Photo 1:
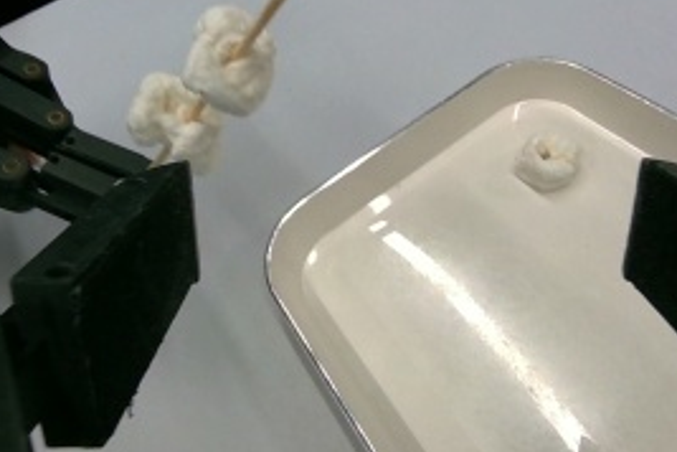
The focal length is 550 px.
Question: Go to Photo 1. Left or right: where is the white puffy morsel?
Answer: right

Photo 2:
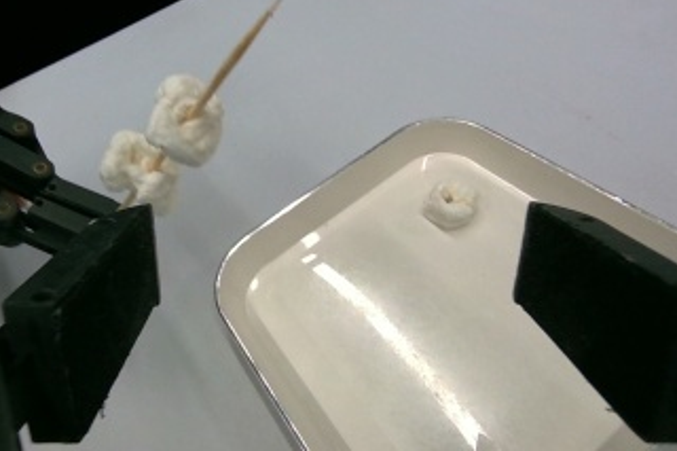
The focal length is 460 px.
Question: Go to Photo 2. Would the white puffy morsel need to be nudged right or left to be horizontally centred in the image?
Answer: left

